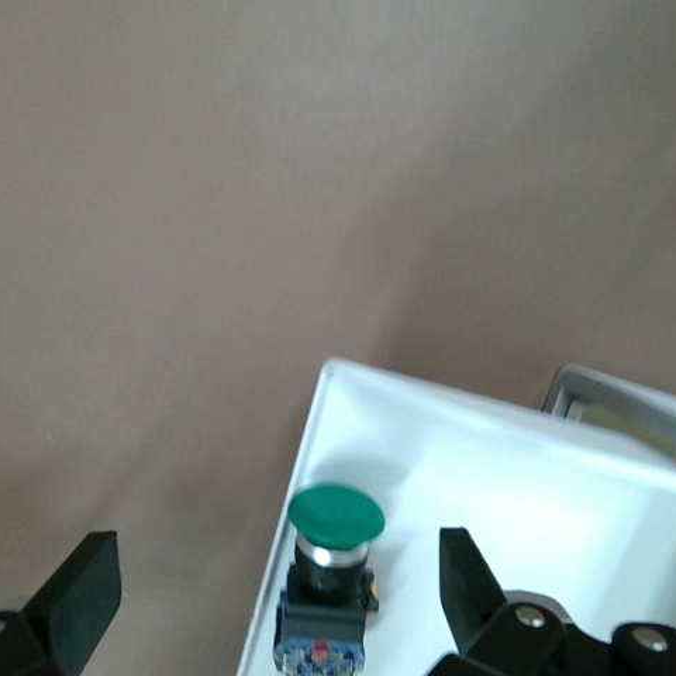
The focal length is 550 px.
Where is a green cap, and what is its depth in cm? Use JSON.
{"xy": [334, 514], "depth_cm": 21.3}
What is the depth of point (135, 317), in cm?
30.6
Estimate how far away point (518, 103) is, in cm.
28.0
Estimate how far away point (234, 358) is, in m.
0.310
